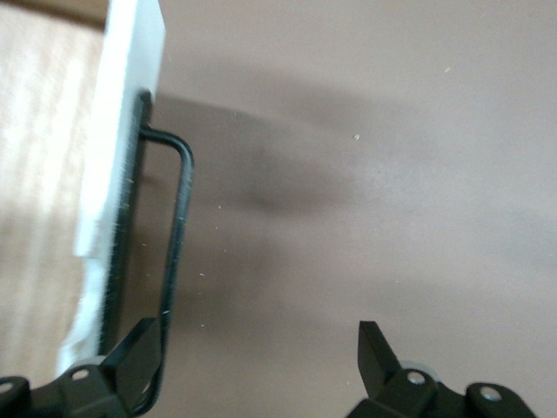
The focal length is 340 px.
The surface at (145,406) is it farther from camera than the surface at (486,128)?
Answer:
Nope
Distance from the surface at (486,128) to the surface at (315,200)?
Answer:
221 mm
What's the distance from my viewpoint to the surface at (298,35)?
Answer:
348 mm
